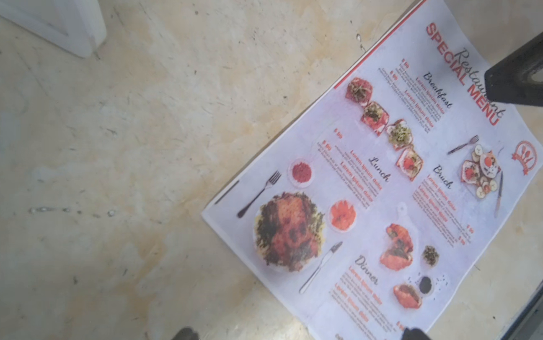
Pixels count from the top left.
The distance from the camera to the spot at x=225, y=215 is 15 centimetres.
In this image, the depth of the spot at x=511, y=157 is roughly 19 centimetres.
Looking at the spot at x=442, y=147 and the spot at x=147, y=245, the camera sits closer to the spot at x=147, y=245.
